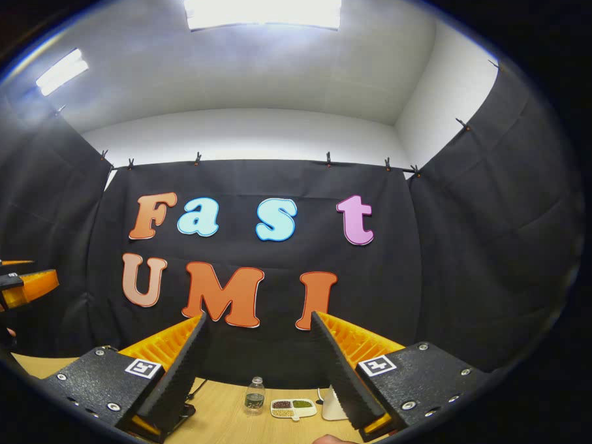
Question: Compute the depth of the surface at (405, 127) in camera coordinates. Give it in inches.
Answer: The surface at (405, 127) sits about 97.9 in away.

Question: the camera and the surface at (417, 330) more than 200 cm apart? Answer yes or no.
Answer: no

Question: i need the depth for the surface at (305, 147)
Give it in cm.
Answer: The camera is 227.1 cm from the surface at (305, 147).

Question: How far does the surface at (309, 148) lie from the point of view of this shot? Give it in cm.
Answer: The depth is 228.3 cm.

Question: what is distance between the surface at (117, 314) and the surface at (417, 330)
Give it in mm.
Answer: 1495 mm

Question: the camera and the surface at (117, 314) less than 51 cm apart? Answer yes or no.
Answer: no

